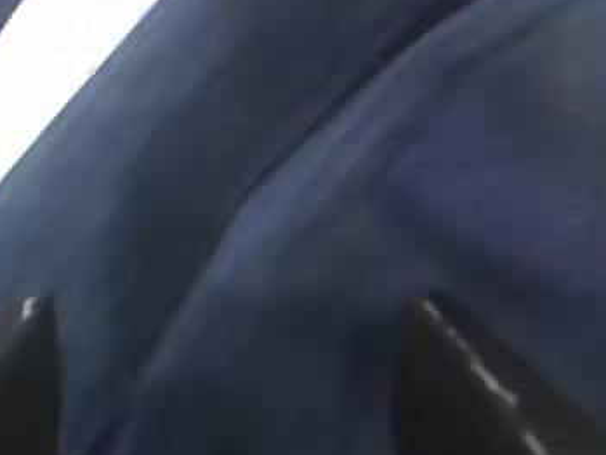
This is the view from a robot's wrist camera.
What distance separates point 417,407 from the camera? Measure in millimeters. A rough figure will do.

The camera's distance to point 417,407 comes out to 132 millimetres.

Estimate the true distance between point 513,403 and point 473,395. Measure in millimeters. A rough figure will do.

The real-world distance between point 513,403 and point 473,395 is approximately 10 millimetres.

which one is more distant point 467,337 or point 586,447

Seen from the camera, of point 467,337 and point 586,447 the further one is point 467,337.

How far away from the viewer does point 473,395 sit? Measure in millimeters. A rough figure will do.

Point 473,395 sits 105 millimetres from the camera.

Tell me the depth offset from point 513,403 to point 414,422. Measure in millimeters. A rough figure will do.

The depth of point 414,422 exceeds that of point 513,403 by 37 millimetres.

What is the Euclidean distance between point 467,337 and point 414,422? Measure in millimeters. A rough figure will do.

The real-world distance between point 467,337 and point 414,422 is approximately 30 millimetres.

